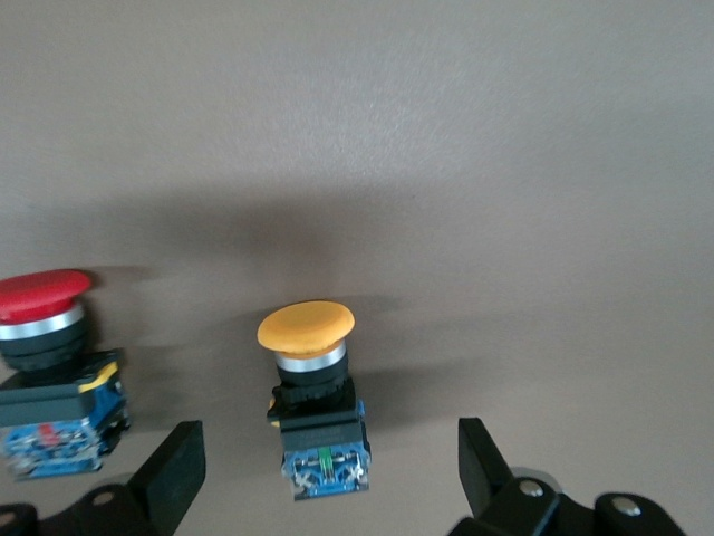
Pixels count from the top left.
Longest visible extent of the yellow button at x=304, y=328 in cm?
4.0

